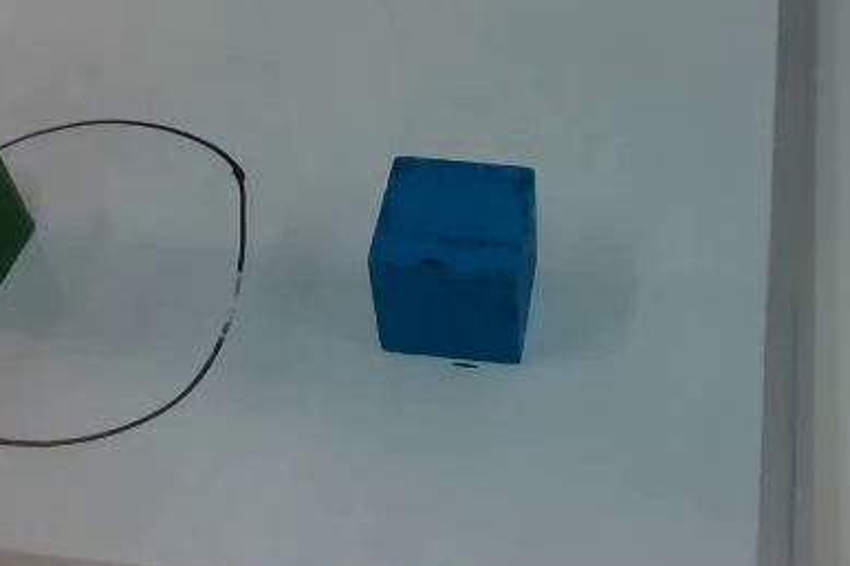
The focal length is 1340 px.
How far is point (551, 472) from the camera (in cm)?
43.7
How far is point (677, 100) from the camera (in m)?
0.547
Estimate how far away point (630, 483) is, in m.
0.433
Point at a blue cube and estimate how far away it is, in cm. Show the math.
Position in the image: (452, 263)
Edge pixels: (444, 355), (462, 162)
Size in the image = sqrt((462 - 444)^2 + (355 - 162)^2) = 194 px
Actual size ≈ 6.7 cm
Depth = focal length * actual size / size in the image = 1340 * 6.7 / 194 = 46.3 cm
